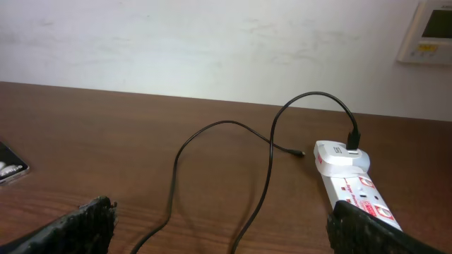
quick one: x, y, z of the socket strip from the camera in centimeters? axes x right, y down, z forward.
[17.9, 8.8, 31.3]
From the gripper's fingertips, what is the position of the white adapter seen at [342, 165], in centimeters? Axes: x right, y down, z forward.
[17.2, 2.2, 23.4]
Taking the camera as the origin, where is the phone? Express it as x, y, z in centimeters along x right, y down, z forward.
[-32.3, 6.5, 35.2]
